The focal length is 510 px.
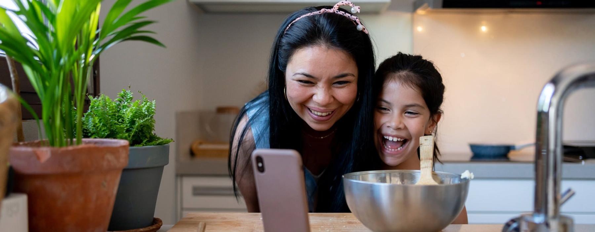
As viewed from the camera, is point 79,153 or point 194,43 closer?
point 79,153

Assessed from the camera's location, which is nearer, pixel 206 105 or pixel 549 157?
pixel 549 157

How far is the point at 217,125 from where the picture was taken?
8.98 feet

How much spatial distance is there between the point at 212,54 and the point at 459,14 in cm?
137

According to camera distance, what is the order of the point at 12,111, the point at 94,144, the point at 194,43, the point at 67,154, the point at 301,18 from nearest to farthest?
the point at 12,111 < the point at 67,154 < the point at 94,144 < the point at 301,18 < the point at 194,43

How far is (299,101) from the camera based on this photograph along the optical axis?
46.6 inches

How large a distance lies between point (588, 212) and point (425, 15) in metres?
1.25

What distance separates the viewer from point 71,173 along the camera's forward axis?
0.65 metres

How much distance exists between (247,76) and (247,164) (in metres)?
1.43

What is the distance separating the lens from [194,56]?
2686 mm

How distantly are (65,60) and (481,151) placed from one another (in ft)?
7.21

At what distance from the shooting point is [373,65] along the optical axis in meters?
1.24

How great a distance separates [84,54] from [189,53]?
184 centimetres

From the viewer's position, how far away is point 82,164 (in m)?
0.65

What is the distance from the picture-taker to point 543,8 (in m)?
2.49

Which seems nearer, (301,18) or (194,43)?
(301,18)

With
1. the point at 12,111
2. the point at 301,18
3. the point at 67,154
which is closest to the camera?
the point at 12,111

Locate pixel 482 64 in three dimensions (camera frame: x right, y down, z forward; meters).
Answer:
(1.01, -0.28, 2.80)

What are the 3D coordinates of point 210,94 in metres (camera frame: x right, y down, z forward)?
(-0.49, -0.12, 2.83)

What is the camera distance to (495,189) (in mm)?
2281

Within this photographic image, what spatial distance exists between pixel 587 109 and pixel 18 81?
2848mm

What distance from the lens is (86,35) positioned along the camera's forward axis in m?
0.70

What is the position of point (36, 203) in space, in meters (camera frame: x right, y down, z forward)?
(-0.33, 0.11, 0.65)
